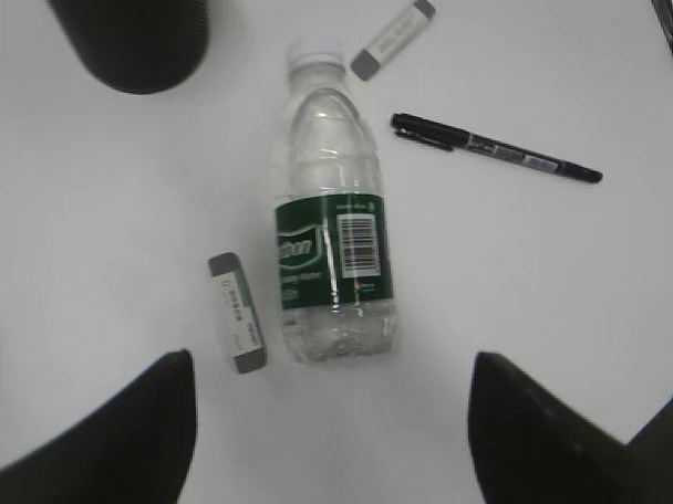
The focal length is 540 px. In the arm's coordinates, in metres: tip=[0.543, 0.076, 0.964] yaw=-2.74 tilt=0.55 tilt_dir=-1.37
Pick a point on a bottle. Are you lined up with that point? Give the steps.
Bottle: pixel (330, 214)
Spot straight below the gripper: (284, 356)
Error right in the image ≈ 0.017 m
Error up in the image ≈ 0.068 m
Image right, in the arm's axes = (cos(yaw), sin(yaw)) = (cos(-2.74), sin(-2.74)) = (-0.920, -0.391)
Image up, in the arm's axes = (-sin(yaw), cos(yaw)) = (0.391, -0.920)
Move = error right * image right + error up * image up = 0.017 * (-0.920, -0.391) + 0.068 * (0.391, -0.920) = (0.011, -0.069) m
New position = tip + move = (0.543, 0.076) + (0.011, -0.069) = (0.554, 0.007) m
Length of the move = sqrt(0.011^2 + (-0.069)^2) = 0.070 m
Lined up (within 0.02 m)? 0.070 >= 0.02, so no
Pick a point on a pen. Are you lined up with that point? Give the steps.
Pen: pixel (437, 135)
Spot straight below the gripper: (284, 356)
Error right in the image ≈ 0.090 m
Error up in the image ≈ 0.131 m
Image right, in the arm's axes = (cos(yaw), sin(yaw)) = (cos(-2.74), sin(-2.74)) = (-0.920, -0.391)
Image up, in the arm's axes = (-sin(yaw), cos(yaw)) = (0.391, -0.920)
Move = error right * image right + error up * image up = 0.090 * (-0.920, -0.391) + 0.131 * (0.391, -0.920) = (-0.032, -0.156) m
New position = tip + move = (0.543, 0.076) + (-0.032, -0.156) = (0.511, -0.080) m
Length of the move = sqrt((-0.032)^2 + (-0.156)^2) = 0.159 m
Lined up (within 0.02 m)? 0.159 >= 0.02, so no
